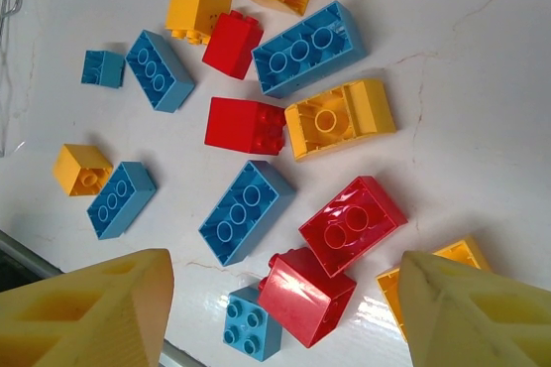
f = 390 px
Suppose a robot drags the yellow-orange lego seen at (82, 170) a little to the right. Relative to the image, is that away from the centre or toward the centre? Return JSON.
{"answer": "toward the centre"}
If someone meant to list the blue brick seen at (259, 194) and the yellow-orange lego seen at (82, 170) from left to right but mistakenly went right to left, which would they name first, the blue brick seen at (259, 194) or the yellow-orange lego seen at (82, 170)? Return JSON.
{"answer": "the blue brick"}
